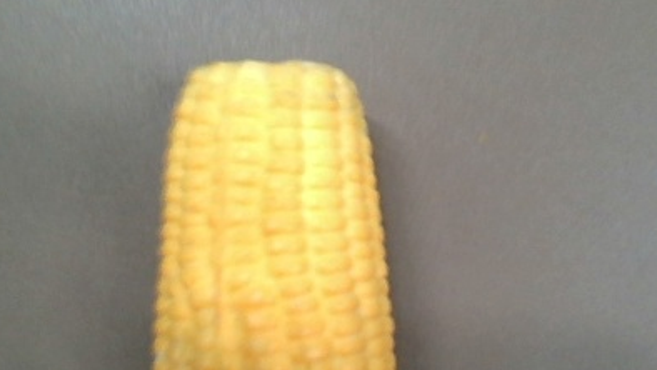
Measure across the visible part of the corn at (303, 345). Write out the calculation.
True size: about 4.5 cm
Opposite edges: (154, 345), (392, 345)
Size in pixels = 392 - 154 = 238 px
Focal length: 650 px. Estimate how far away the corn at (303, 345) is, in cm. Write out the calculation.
Depth = focal length * true size / size in pixels = 650 * 4.5 / 238 = 12.3 cm
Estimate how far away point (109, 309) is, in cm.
15.3
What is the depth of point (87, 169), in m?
0.151
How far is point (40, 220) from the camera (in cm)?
15.2
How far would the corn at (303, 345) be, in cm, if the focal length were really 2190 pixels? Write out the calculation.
Depth = focal length * true size / size in pixels = 2190 * 4.5 / 238 = 41.4 cm
